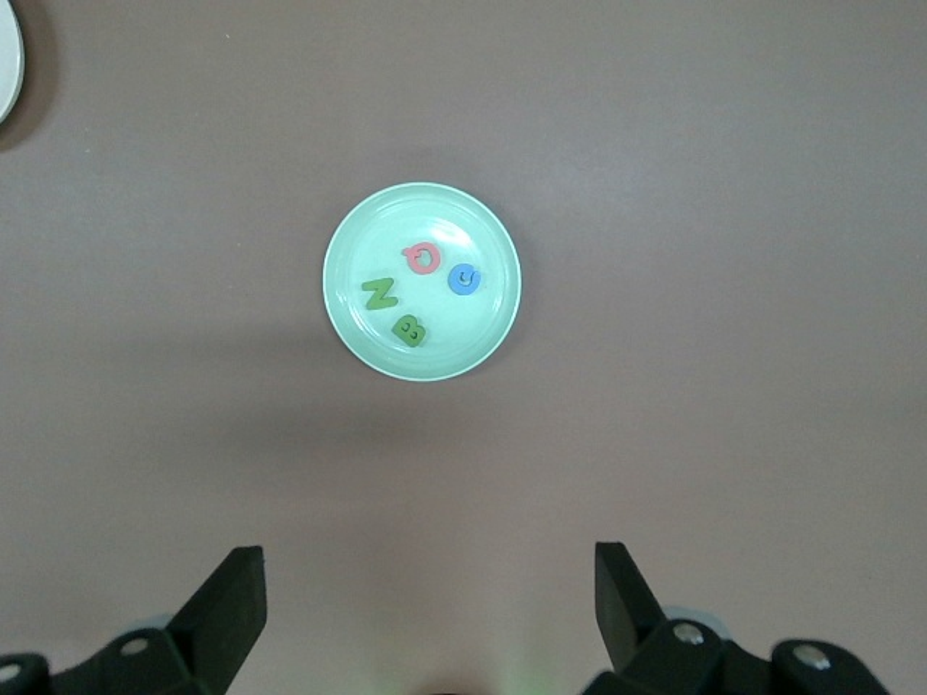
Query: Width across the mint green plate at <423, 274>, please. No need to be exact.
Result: 20 cm
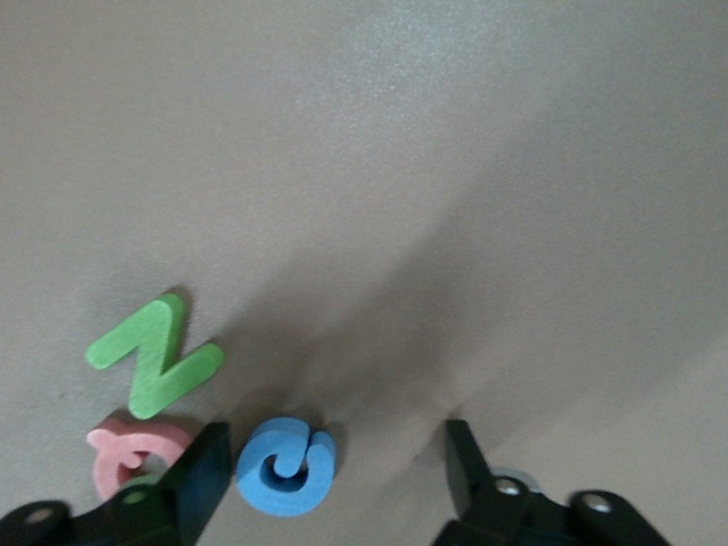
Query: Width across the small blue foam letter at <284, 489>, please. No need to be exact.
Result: 3 cm
